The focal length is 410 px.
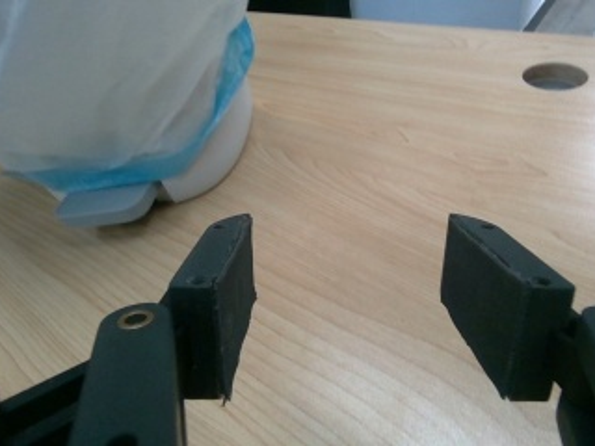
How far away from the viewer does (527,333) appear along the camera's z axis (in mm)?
71

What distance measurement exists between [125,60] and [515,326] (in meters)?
0.229

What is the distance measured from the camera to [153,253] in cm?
27.9

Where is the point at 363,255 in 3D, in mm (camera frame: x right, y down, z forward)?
(40, 19, 241)

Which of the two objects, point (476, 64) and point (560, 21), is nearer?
point (476, 64)

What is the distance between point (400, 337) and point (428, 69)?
28.5 centimetres

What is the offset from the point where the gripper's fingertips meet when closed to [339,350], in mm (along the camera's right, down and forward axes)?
(8, 58, 91)

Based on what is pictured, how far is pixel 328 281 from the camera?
0.233m

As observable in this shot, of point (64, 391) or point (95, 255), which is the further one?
point (95, 255)

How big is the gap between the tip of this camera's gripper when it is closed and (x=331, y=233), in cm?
14.8

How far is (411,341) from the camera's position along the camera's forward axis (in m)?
0.198

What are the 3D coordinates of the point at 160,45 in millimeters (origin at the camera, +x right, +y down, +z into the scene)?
(-76, -99, 227)

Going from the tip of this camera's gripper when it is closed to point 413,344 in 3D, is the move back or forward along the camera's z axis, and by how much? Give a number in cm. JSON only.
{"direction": "forward", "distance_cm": 8.5}

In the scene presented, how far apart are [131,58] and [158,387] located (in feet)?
0.708

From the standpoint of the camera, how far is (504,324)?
0.076m

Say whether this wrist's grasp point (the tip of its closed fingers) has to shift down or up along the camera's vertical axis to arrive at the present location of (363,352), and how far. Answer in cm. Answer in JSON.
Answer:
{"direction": "down", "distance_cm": 5.8}

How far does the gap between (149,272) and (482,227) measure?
22.5 centimetres

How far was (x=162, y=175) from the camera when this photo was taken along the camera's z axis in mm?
284

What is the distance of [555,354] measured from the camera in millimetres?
71

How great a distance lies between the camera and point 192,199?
313 mm

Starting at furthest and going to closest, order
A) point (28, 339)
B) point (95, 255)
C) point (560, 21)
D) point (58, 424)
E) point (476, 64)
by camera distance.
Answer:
point (560, 21)
point (476, 64)
point (95, 255)
point (28, 339)
point (58, 424)

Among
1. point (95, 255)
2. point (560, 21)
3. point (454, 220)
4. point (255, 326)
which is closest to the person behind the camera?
point (454, 220)

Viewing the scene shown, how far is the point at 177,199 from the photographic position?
30.5 centimetres

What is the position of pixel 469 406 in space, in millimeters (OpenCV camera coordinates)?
(75, 80, 172)

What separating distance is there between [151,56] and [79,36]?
1.45 inches

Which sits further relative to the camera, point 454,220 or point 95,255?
point 95,255

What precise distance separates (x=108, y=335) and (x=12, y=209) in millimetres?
359
